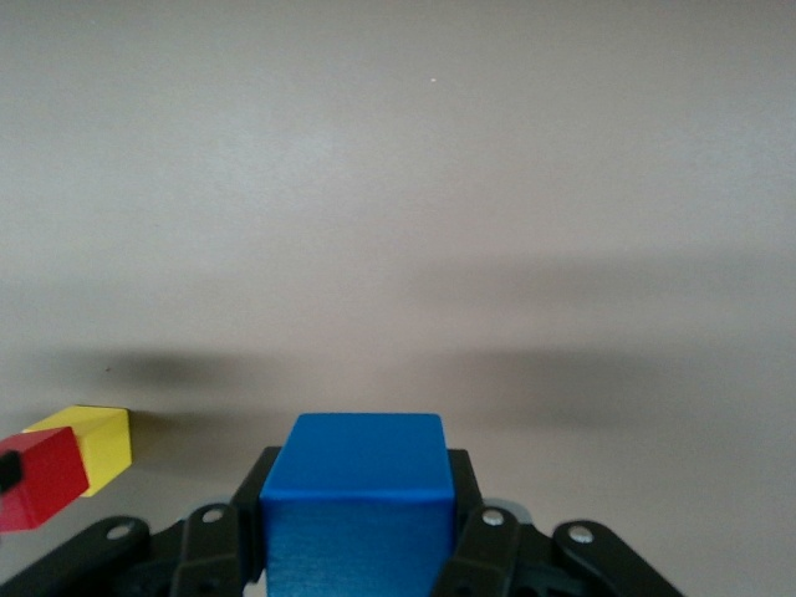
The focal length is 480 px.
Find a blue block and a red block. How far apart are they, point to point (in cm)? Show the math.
Blue block: pixel (357, 498), depth ≈ 12.4 cm
Red block: pixel (54, 473), depth ≈ 31.3 cm
Difference in the image plane ≈ 22.5 cm
Depth difference = 31.3 - 12.4 = 18.9 cm
Distance = √(difference in the image plane² + depth difference²) = √(22.5² + 18.9²) = 29.4 cm
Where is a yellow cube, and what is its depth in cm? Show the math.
Location: (101, 428)
Opposite edges: (66, 409), (121, 470)
Size in pixels = √((121 - 66)² + (470 - 409)²) = 82 px
Actual size ≈ 6.5 cm
Distance from the camera = focal length · actual size / size in pixels = 480 · 6.5 / 82 = 38.0 cm
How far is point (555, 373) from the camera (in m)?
0.35
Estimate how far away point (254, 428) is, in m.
0.38
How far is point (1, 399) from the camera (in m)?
0.40
